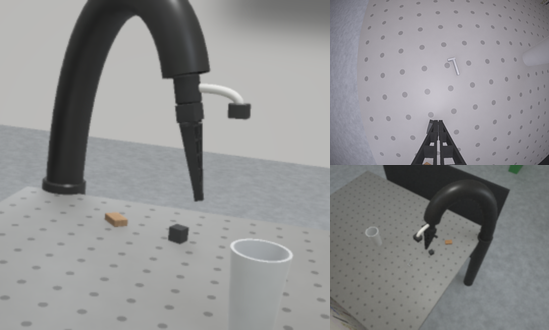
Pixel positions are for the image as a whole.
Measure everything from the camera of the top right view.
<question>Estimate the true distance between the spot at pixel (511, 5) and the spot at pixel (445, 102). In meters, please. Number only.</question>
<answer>0.421</answer>
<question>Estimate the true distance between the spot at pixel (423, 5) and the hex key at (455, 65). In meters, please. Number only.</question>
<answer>0.189</answer>
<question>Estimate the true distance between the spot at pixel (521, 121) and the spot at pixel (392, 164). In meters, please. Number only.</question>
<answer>0.372</answer>
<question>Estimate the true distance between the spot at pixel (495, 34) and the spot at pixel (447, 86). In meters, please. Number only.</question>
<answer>0.191</answer>
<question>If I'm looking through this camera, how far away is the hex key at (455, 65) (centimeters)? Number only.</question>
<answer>21.1</answer>
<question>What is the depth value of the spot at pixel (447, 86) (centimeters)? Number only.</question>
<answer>21.3</answer>
